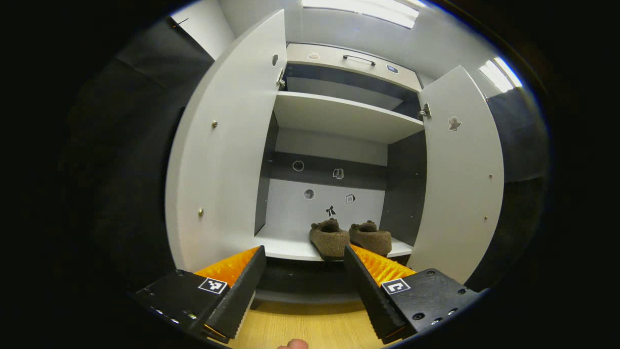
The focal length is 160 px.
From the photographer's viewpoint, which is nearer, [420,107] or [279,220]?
[420,107]

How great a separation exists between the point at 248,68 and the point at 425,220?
56.4cm

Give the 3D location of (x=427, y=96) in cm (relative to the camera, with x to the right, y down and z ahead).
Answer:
(36.8, -27.8, 34.8)

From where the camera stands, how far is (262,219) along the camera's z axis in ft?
1.710

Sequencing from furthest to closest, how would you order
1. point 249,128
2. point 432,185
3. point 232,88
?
1. point 432,185
2. point 249,128
3. point 232,88

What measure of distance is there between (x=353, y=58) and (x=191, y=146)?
0.550 metres

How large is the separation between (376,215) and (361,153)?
0.301 meters

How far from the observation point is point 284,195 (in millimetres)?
582

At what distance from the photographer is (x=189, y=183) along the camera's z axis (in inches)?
4.41

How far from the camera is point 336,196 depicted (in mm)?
599

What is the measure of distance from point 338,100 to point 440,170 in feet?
1.133

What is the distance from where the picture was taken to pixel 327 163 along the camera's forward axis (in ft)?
1.951

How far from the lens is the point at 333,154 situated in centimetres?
59.7

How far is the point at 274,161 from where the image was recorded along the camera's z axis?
0.577 metres

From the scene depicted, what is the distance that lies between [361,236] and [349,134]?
40.6cm

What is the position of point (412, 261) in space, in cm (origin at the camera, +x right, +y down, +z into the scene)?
(32.1, 30.9, 35.9)

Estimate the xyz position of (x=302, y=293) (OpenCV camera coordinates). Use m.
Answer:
(-0.025, 0.444, 0.397)

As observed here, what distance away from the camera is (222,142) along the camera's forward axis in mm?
166

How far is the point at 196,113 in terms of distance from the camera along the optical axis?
104mm

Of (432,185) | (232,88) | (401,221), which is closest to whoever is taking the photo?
(232,88)

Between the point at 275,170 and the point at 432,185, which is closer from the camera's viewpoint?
the point at 432,185

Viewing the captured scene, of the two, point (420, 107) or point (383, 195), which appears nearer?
point (420, 107)

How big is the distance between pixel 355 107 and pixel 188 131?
39.7 centimetres
